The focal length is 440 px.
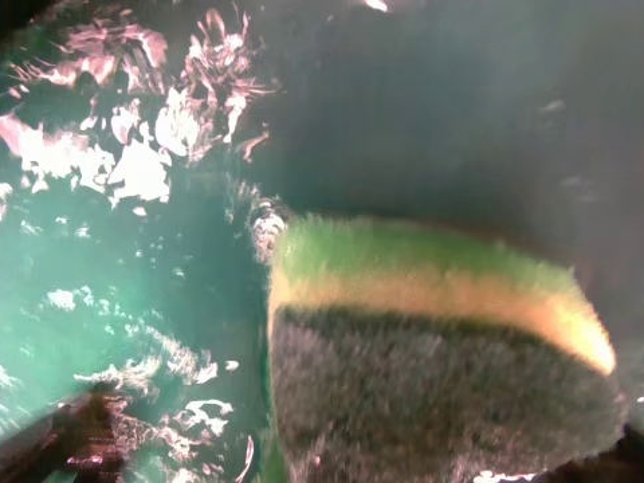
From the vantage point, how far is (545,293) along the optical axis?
75 mm

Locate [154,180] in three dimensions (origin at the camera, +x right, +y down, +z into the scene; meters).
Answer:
(-0.029, -0.011, 0.076)

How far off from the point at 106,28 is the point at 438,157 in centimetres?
5.6

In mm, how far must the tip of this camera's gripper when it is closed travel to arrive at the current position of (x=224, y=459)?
30

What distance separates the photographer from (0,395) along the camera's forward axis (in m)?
0.095

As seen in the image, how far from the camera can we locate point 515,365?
0.215ft

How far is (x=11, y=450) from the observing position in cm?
6.5

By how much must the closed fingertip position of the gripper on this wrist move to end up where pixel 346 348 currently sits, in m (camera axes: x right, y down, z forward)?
(0.003, -0.018, -0.029)

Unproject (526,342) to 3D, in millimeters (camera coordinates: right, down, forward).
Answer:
(32, 16, 67)

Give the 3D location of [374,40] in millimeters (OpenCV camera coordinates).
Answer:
(8, -31, 67)

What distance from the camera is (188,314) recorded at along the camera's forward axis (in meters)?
0.086

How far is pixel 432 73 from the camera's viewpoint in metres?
0.068

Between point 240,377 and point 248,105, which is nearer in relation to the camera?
point 248,105

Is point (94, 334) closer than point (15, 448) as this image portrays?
No

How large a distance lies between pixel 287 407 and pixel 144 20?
0.210 ft

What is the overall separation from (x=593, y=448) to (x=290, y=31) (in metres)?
0.080

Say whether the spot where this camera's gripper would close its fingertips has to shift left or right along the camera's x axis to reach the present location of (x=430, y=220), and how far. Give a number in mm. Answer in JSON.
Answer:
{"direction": "right", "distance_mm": 18}

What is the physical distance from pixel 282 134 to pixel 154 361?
5.4 centimetres

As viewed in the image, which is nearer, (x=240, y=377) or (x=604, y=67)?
(x=604, y=67)

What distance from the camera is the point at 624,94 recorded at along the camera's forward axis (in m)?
0.069

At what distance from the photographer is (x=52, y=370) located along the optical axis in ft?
0.302

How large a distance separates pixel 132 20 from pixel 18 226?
42 mm

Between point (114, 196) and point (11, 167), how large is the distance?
0.018 metres

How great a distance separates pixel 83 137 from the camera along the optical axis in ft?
0.240
